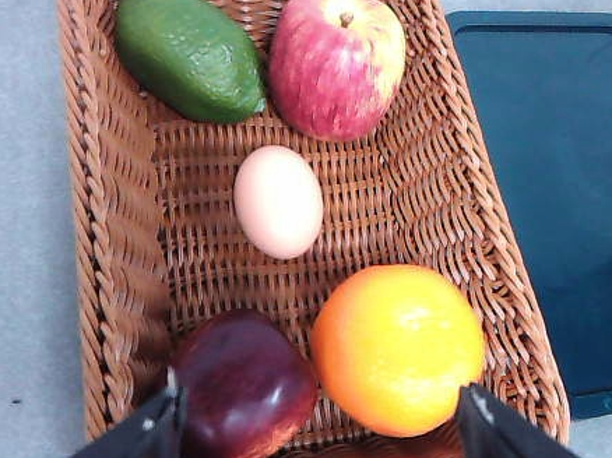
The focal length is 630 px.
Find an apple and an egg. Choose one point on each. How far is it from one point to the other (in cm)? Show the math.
Apple: at (340, 42), depth ≈ 30.4 cm
Egg: at (277, 196), depth ≈ 30.2 cm
Offset across the image ≈ 8.0 cm
Depth offset = 30.4 - 30.2 = 0.2 cm
Straight-line distance = sqrt(offset across the image^2 + depth offset^2) = sqrt(8.0^2 + 0.2^2) = 8.0 cm
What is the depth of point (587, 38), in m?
0.46
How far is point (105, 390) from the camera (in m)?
0.24
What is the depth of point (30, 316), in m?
0.31
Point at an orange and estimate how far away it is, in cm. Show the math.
Position in the image: (398, 337)
Edges: (349, 413), (445, 279)
Apparent size = sqrt((445 - 349)^2 + (413 - 279)^2) = 165 px
Actual size ≈ 7.3 cm
Depth = focal length * actual size / apparent size = 630 * 7.3 / 165 = 27.9 cm
